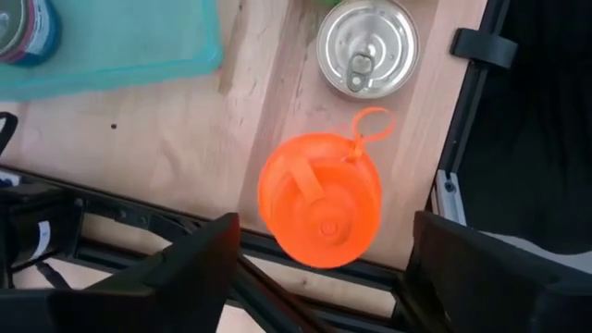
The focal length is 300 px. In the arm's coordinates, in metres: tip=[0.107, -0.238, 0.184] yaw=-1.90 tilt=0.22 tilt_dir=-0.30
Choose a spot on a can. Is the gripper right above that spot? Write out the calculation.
Can: pixel (368, 38)
Going straight down, the gripper lands at: (323, 213)
Offset right in the picture: about 0.047 m
Offset up in the picture: about 0.109 m
Picture right, in the arm's axes = (cos(yaw), sin(yaw)) = (cos(-1.90), sin(-1.90)) = (-0.323, -0.946)
Picture up, in the arm's axes = (-sin(yaw), cos(yaw)) = (0.946, -0.323)
Move = offset right * picture right + offset up * picture up = 0.047 * (-0.323, -0.946) + 0.109 * (0.946, -0.323) = (0.088, -0.080) m
Target = tip + move = (0.107, -0.238) + (0.088, -0.080) = (0.195, -0.318) m
Length of the move = sqrt(0.088^2 + (-0.080)^2) = 0.119 m
Lined up (within 0.02 m)? 0.119 >= 0.02, so no
